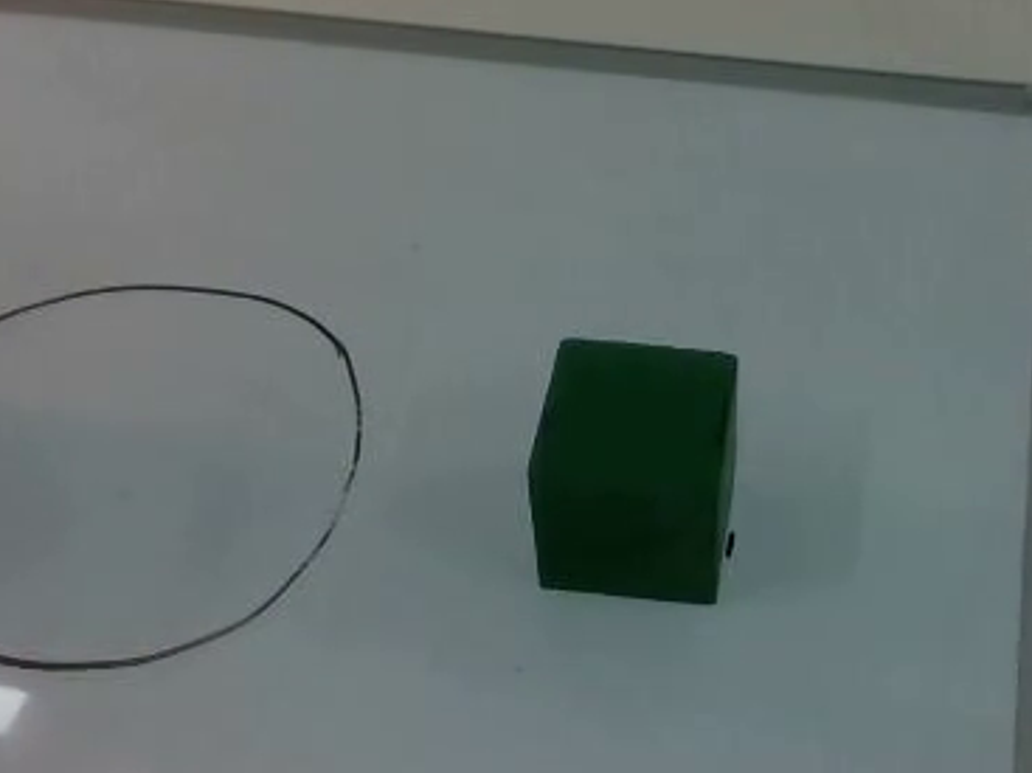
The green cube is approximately 0.051 m in width.
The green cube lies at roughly 0.431 m from the camera.
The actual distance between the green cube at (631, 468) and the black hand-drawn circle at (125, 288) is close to 0.213 m.
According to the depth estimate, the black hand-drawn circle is 0.547 m from the camera.
